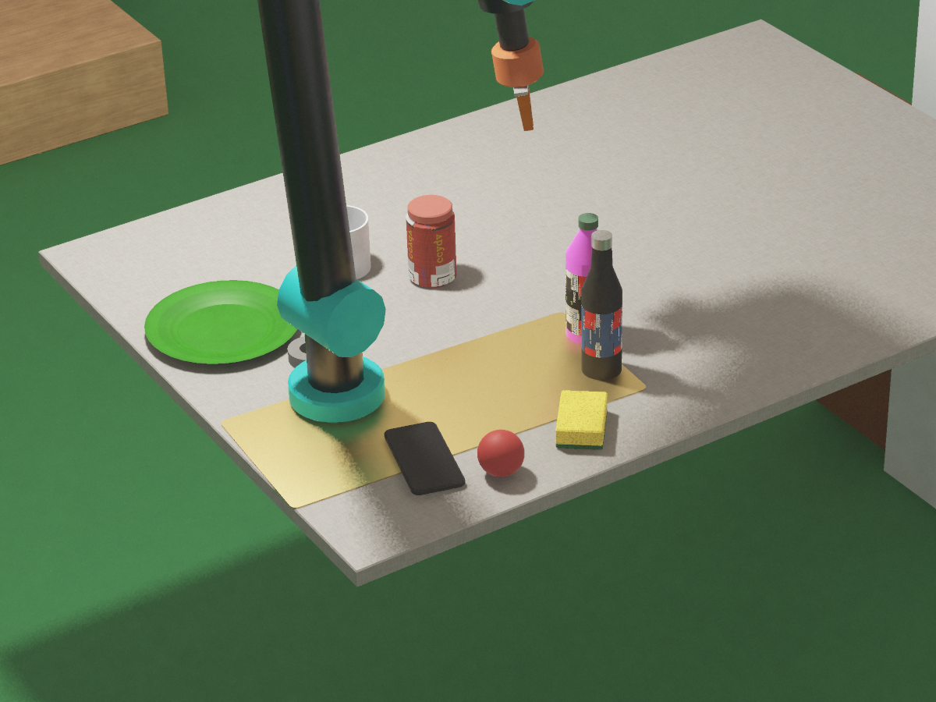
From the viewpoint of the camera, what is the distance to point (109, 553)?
16.167 ft

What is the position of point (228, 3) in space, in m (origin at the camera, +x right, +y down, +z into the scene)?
(-0.657, -0.955, 6.995)

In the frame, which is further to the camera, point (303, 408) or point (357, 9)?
point (357, 9)

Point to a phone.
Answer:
(424, 458)

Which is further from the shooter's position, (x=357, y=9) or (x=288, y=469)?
(x=357, y=9)

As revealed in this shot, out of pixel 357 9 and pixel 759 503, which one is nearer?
pixel 759 503

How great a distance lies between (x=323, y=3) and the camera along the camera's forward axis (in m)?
6.979

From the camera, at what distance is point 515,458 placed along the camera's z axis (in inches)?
139.27

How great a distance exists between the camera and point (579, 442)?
361.4 centimetres

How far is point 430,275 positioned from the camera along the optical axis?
13.064 feet

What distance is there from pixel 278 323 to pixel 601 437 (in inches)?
23.26

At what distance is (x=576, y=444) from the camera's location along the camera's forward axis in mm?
3619

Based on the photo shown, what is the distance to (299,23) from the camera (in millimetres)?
3350

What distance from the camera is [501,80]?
3713 millimetres

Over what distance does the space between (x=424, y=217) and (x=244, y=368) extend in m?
0.371

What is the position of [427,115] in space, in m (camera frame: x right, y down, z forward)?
(-0.103, -0.592, 6.411)

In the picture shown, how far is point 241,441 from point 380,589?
1.208m

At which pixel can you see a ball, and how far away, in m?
(501, 453), 3.530 m

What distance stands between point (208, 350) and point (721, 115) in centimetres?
111.1
